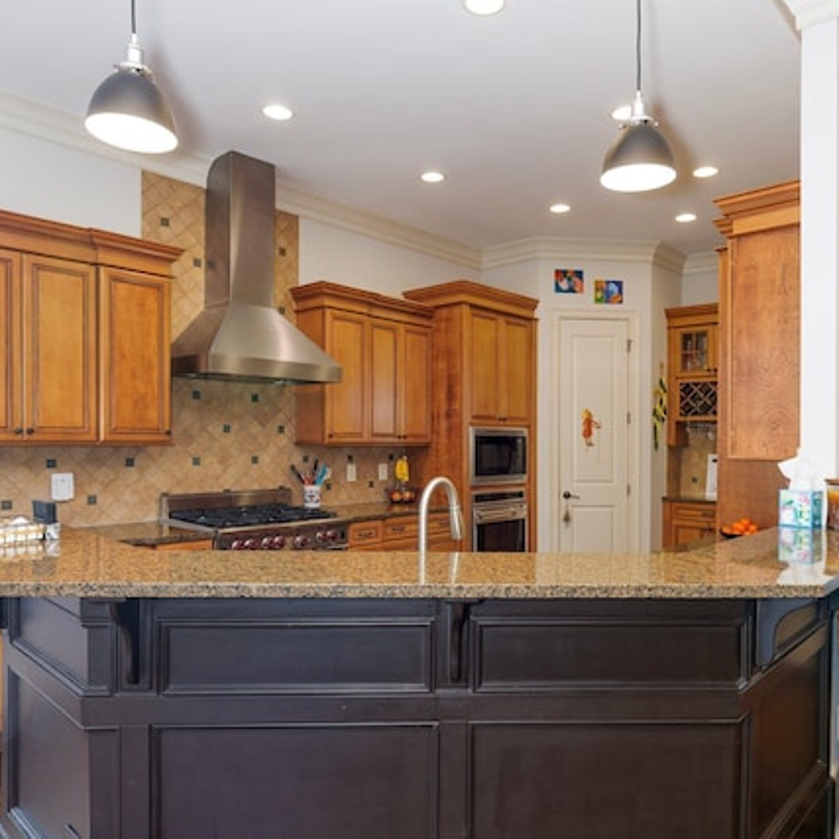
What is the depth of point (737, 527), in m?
3.135
